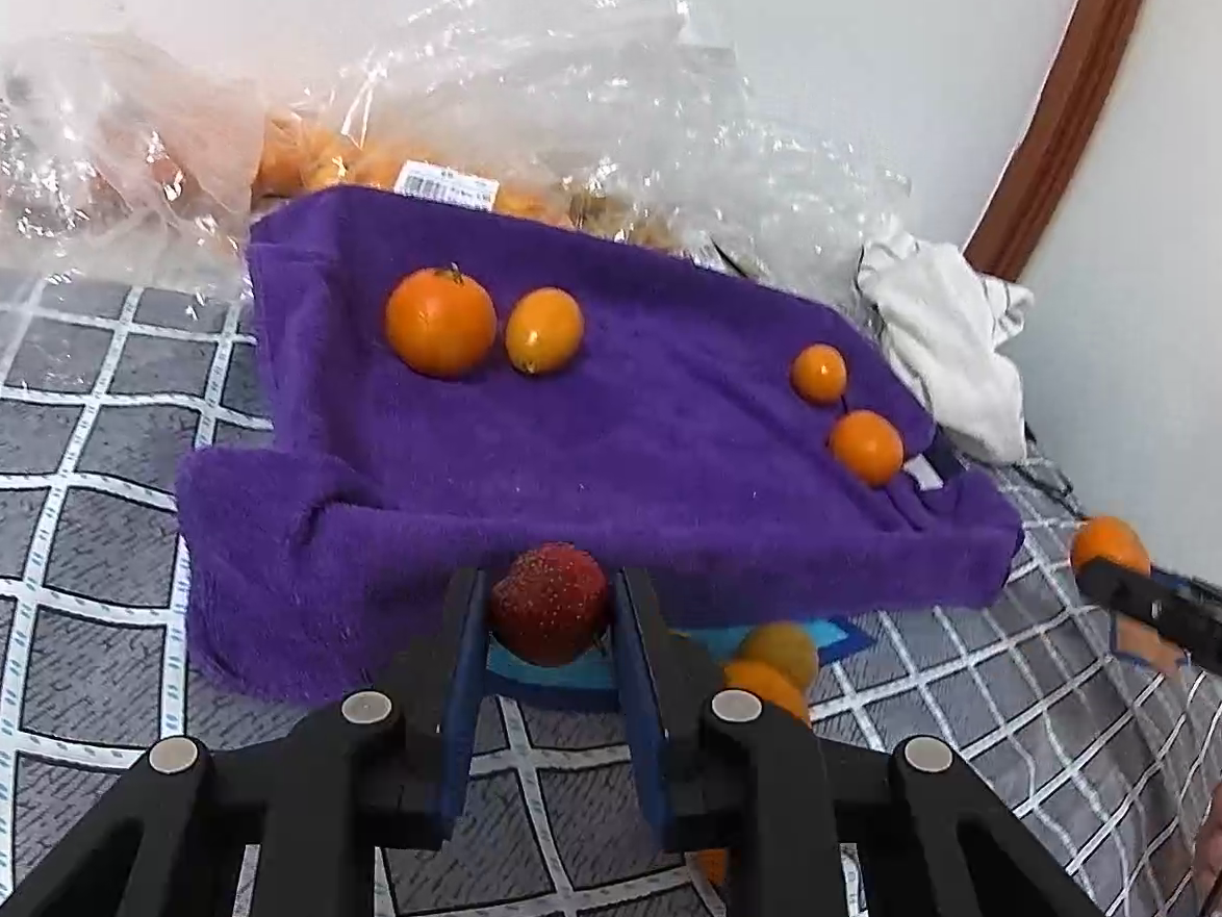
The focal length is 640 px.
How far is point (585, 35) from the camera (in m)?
0.376
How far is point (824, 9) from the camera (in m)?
0.421
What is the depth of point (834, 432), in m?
0.303
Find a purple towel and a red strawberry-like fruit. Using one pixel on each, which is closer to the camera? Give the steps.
Purple towel: at (670, 454), depth ≈ 26.2 cm
Red strawberry-like fruit: at (549, 609), depth ≈ 11.1 cm
Comparison: 11.1 < 26.2
Answer: red strawberry-like fruit
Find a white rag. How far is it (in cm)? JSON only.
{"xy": [948, 317], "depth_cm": 40.5}
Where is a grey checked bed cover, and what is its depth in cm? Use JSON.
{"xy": [17, 585], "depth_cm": 11.8}
